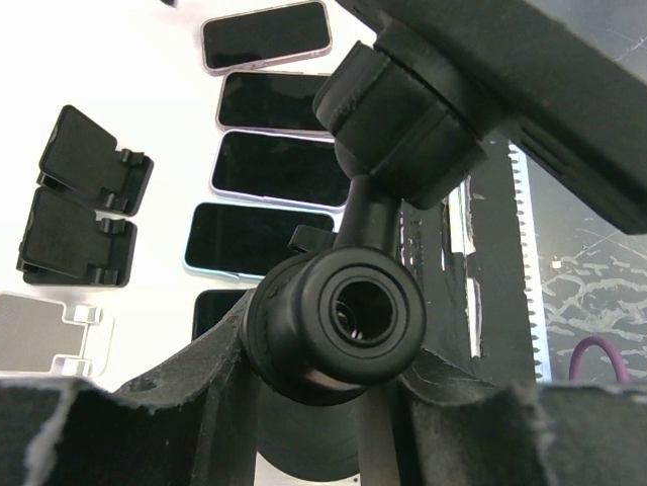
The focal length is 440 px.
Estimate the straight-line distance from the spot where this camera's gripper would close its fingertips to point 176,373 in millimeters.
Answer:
77

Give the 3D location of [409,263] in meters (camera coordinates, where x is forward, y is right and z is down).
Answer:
(0.426, 0.083, 0.020)

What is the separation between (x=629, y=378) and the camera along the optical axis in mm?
378

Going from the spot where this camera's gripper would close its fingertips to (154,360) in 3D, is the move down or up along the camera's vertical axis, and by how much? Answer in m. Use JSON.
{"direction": "down", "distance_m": 0.094}

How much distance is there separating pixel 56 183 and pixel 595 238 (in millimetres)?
513

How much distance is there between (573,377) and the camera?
37.8 centimetres

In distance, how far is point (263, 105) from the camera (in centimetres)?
47.8

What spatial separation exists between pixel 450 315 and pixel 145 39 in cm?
47.7

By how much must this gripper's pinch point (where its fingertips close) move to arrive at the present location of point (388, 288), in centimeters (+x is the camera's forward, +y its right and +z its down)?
(-7.5, 1.6, -1.2)

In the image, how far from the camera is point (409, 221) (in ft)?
1.434

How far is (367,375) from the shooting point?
7.6cm

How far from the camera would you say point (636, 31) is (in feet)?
1.572

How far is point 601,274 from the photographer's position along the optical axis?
0.406 metres

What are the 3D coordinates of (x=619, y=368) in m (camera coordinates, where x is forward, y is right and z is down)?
(0.374, 0.251, 0.106)

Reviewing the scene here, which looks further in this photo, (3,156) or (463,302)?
(3,156)

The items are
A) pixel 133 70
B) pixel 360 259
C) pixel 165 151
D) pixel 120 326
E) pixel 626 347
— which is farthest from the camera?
pixel 133 70

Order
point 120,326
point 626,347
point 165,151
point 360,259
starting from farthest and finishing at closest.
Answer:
point 165,151
point 120,326
point 626,347
point 360,259

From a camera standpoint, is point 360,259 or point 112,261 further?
point 112,261

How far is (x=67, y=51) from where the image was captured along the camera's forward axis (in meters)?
0.533

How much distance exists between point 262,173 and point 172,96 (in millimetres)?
155

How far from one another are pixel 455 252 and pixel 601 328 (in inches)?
5.58

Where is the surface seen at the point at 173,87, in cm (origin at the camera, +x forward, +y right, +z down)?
(50.3, -17.5, -18.1)

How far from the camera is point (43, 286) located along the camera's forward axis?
445 mm

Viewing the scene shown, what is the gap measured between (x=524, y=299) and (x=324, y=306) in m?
0.383

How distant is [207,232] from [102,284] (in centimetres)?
11.6

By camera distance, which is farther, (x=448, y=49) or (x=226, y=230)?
(x=226, y=230)

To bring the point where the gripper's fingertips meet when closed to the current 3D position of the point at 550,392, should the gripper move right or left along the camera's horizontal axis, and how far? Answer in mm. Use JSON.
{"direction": "right", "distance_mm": 23}
